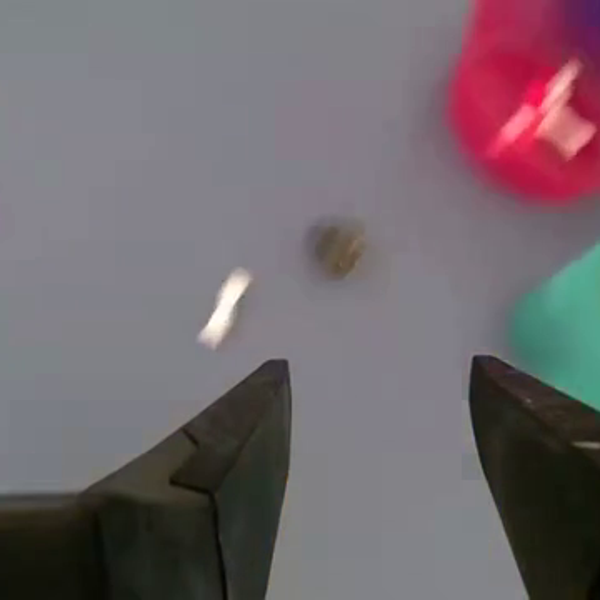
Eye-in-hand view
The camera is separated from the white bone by 22 cm.
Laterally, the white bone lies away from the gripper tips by 5 cm to the left.
